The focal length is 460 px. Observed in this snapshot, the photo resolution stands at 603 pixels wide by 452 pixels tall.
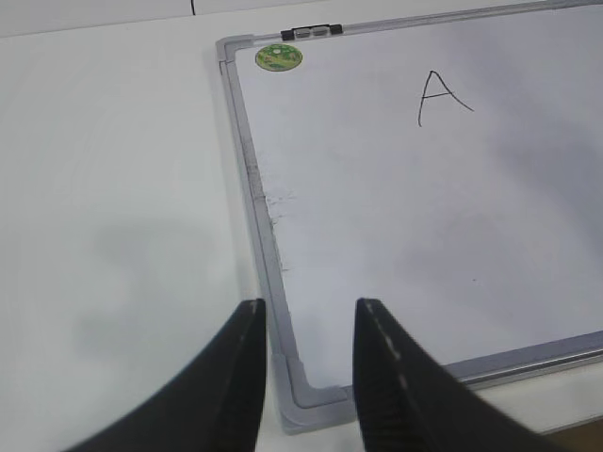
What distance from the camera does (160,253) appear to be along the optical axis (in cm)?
37.7

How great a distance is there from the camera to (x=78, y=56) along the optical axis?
1.821ft

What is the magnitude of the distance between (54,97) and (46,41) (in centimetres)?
12.0

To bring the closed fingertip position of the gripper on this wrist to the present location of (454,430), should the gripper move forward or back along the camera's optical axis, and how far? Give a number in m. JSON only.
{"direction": "back", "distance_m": 0.055}

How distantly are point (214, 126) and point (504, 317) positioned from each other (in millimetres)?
318

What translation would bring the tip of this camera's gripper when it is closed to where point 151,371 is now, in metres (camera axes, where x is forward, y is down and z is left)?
(0.196, 0.074, 0.104)

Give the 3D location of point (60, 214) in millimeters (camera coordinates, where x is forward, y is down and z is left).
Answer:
(403, 3, 208)

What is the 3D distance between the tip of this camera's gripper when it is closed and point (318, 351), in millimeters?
208

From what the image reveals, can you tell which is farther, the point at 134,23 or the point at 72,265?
the point at 134,23

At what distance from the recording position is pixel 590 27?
582 mm

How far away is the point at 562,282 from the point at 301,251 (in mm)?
198

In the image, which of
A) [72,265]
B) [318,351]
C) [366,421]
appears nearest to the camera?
[366,421]

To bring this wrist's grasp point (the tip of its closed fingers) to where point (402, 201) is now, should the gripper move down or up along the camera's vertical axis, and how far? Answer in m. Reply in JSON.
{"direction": "up", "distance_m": 0.043}

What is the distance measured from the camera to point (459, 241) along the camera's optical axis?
37.6cm

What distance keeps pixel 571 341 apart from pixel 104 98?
487 mm

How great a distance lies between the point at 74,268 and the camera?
36.8 cm

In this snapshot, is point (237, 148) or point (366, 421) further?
point (237, 148)

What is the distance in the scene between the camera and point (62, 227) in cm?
39.4

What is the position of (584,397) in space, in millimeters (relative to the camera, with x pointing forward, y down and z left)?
(305, 122, -185)

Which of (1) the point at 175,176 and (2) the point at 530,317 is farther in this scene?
(1) the point at 175,176

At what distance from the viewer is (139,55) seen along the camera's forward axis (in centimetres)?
55.7

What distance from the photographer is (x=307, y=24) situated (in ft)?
1.963

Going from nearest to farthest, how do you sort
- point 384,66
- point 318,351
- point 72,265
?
point 318,351 < point 72,265 < point 384,66

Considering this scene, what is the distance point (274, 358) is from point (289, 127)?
238 mm

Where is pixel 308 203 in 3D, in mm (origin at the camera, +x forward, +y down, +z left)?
(402, -6, -6)

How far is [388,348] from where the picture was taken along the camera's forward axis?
90 millimetres

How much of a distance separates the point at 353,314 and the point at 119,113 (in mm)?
327
